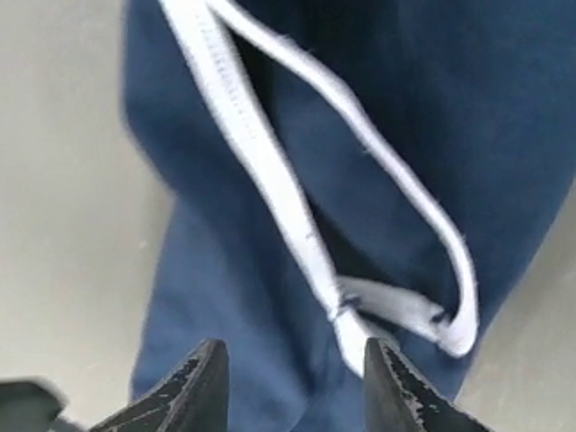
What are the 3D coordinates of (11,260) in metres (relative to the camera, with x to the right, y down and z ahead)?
(-0.093, 0.015, 0.236)

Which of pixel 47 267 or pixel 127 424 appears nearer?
pixel 127 424

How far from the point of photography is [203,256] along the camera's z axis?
16.6 centimetres

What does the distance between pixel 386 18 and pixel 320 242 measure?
4.8 cm

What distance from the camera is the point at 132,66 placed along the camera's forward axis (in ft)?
0.460

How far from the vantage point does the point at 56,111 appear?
7.93 inches

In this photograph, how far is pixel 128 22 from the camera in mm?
137

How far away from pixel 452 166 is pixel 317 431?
78 mm

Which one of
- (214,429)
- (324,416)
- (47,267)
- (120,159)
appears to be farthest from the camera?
(47,267)

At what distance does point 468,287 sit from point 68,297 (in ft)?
0.468

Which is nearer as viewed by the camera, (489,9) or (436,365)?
(489,9)

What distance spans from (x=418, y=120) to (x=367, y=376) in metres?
0.051

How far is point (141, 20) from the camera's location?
0.136 meters

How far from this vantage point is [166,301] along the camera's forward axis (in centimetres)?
18.8

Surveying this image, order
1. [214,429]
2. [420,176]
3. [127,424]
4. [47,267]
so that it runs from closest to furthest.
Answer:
[127,424] < [214,429] < [420,176] < [47,267]

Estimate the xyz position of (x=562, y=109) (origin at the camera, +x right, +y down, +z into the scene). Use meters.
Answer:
(0.049, -0.019, 0.125)

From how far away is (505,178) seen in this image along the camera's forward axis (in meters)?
0.134

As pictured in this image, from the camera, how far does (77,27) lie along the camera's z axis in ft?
0.613

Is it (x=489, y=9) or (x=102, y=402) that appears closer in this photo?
(x=489, y=9)

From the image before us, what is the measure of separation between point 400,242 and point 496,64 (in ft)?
0.138

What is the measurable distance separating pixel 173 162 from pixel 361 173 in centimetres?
4.0

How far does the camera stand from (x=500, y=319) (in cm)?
16.1

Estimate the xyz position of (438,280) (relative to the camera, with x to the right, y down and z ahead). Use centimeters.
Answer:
(3.2, 1.4, 14.8)
